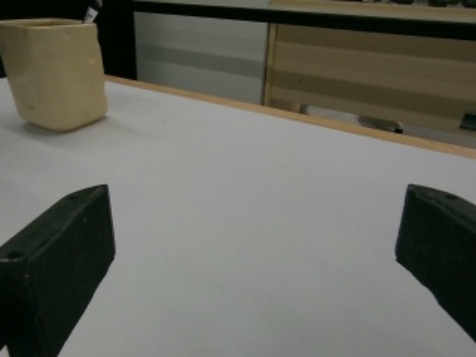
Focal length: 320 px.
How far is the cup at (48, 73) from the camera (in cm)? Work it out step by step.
True size ≈ 10.1 cm
Endpoints: (7, 80), (101, 65)
Size in the image = √((101 − 7)² + (80 − 65)²) = 95 px
Distance = focal length × true size / size in the image = 320 × 10.1 / 95 = 34.0 cm
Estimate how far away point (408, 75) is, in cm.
124.5
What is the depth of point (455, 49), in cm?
113.2
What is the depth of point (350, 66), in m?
1.331
